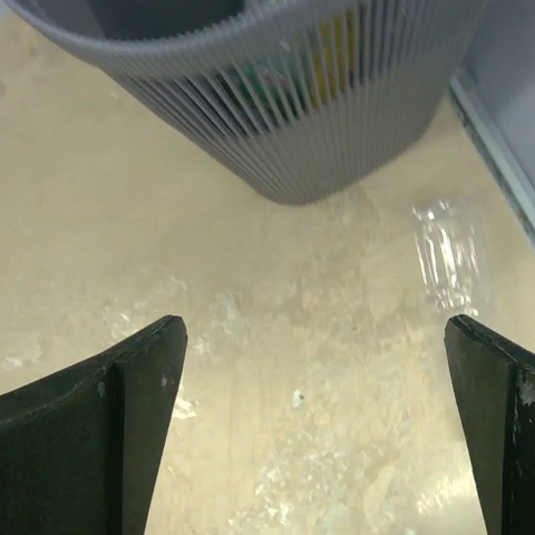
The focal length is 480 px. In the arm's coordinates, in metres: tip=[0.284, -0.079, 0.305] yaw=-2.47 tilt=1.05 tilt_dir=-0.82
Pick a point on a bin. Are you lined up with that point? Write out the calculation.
Bin: at (299, 84)
Where the gripper would land if it went straight down: (362, 340)
Gap right in the image ≈ -0.014 m
Gap up in the image ≈ 0.107 m
Image right, in the arm's axes = (cos(yaw), sin(yaw)) = (cos(-2.47), sin(-2.47)) = (-0.783, -0.622)
Image up, in the arm's axes = (-sin(yaw), cos(yaw)) = (0.622, -0.783)
Move = gap right × image right + gap up × image up = -0.014 × (-0.783, -0.622) + 0.107 × (0.622, -0.783) = (0.078, -0.075) m
Target = tip + move = (0.284, -0.079) + (0.078, -0.075) = (0.362, -0.154) m
Length of the move = √(0.078² + (-0.075)²) = 0.108 m
Lined up (within 0.02 m)? 0.108 ≥ 0.02, so no
